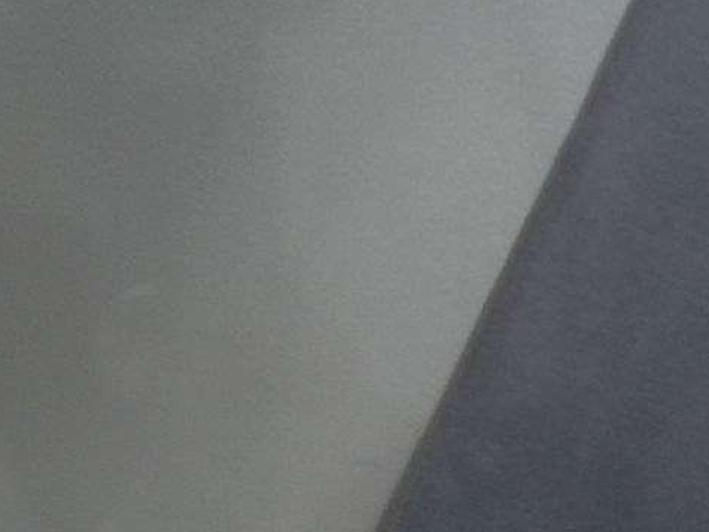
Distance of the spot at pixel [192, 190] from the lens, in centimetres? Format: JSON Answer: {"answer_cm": 16.5}
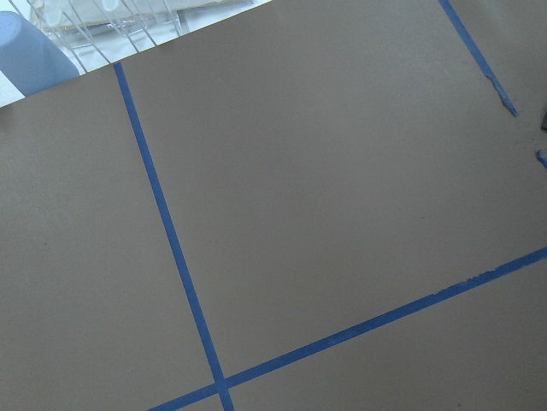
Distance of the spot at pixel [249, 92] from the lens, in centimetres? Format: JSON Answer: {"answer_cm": 47.4}
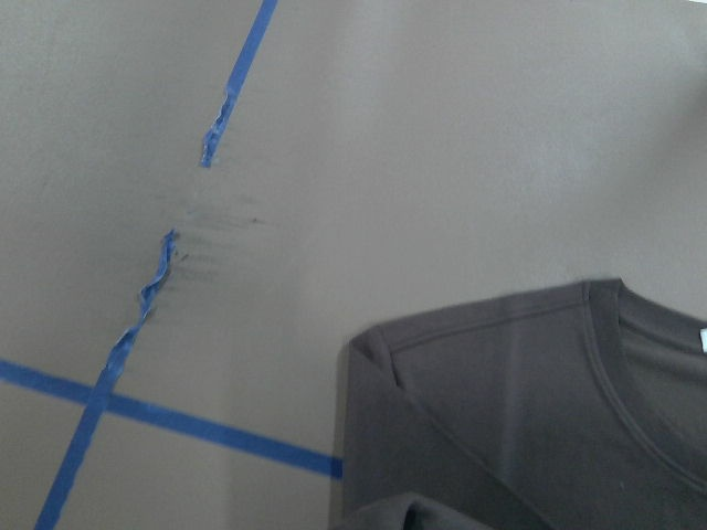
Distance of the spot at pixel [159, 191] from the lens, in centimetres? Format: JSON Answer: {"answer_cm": 31.1}
